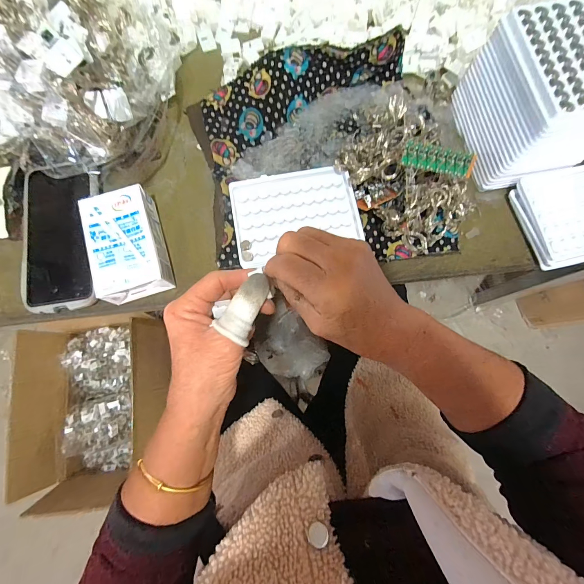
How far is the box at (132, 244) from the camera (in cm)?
32.9
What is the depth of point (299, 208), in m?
0.329
